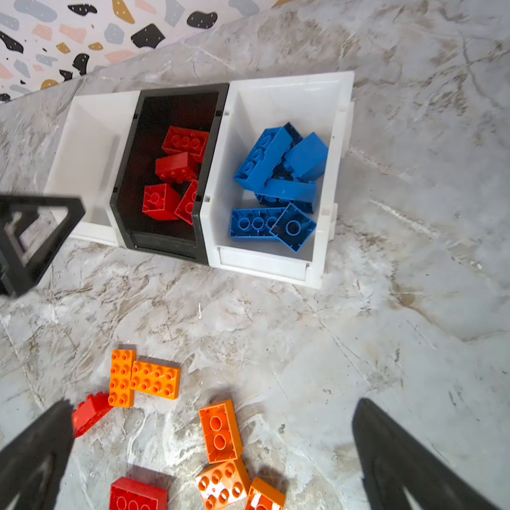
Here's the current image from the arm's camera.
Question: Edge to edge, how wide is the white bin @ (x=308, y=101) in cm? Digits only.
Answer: 11.9

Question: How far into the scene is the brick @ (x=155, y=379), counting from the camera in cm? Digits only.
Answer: 34.3

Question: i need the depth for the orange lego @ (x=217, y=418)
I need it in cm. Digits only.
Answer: 30.2

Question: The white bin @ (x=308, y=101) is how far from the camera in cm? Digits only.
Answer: 28.6

